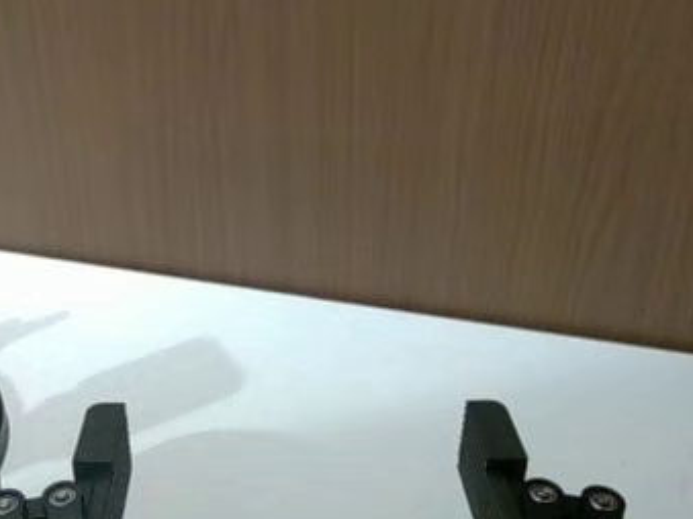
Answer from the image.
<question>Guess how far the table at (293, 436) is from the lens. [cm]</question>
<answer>Around 35.8 centimetres</answer>
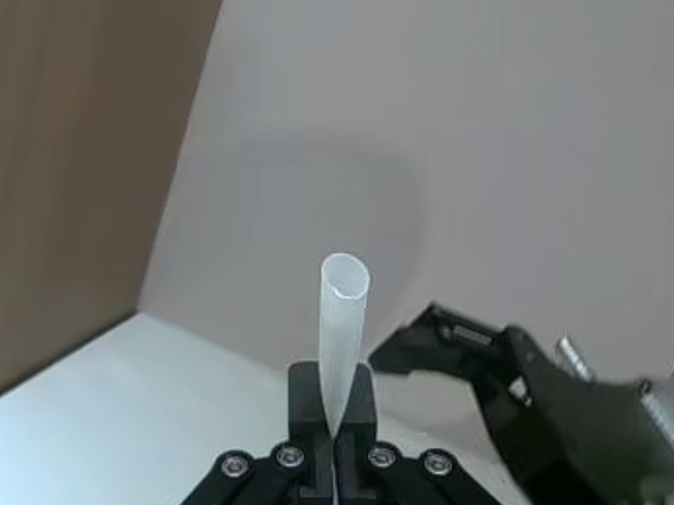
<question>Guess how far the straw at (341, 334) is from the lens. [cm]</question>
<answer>Around 15.2 centimetres</answer>
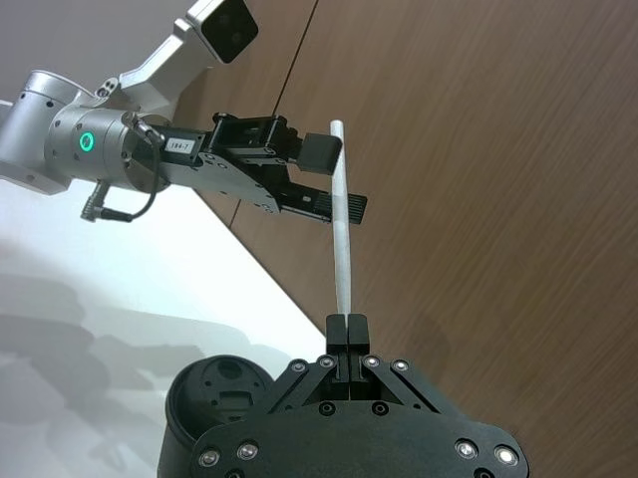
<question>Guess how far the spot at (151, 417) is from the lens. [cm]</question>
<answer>Around 35.6 centimetres</answer>
